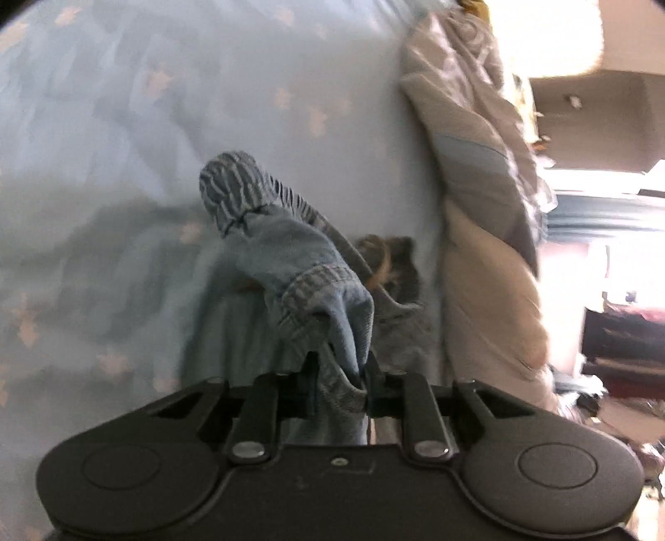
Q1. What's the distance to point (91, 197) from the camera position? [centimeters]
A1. Estimated at 15.6cm.

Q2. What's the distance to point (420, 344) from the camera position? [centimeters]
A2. Estimated at 39.3cm.

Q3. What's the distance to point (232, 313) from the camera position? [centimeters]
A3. Estimated at 24.0cm.

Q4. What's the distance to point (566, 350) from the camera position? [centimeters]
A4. Estimated at 200.8cm.

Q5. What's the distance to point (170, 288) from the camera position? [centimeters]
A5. Estimated at 20.9cm.

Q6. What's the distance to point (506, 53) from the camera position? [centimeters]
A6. Estimated at 64.8cm.

